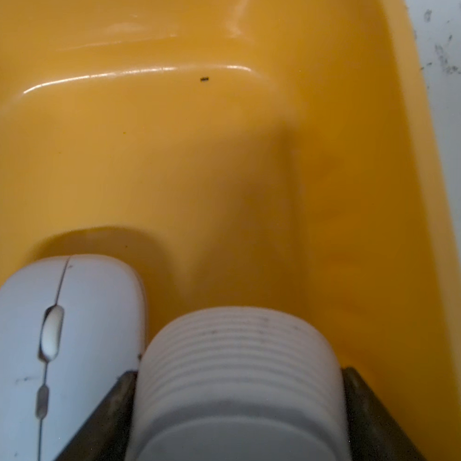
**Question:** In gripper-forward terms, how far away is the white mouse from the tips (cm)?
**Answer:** approximately 1.1 cm

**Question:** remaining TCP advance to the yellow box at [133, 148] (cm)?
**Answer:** approximately 6.7 cm

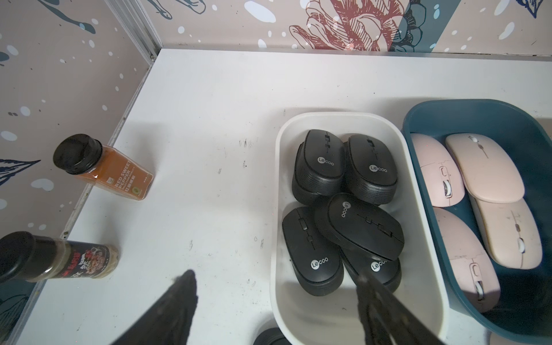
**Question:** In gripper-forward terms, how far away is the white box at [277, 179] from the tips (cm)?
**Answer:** approximately 13.7 cm

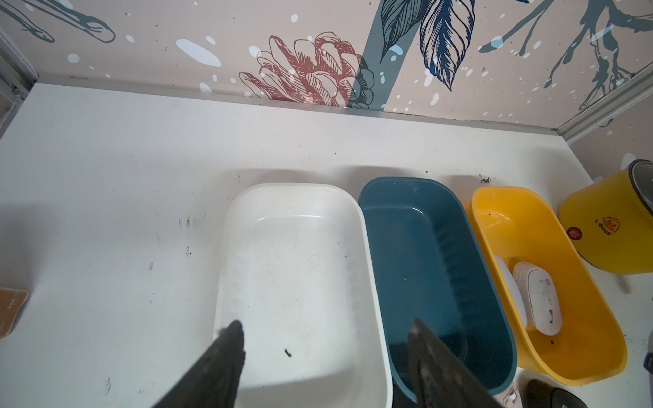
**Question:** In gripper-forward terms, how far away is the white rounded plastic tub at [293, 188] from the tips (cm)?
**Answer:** approximately 20.7 cm

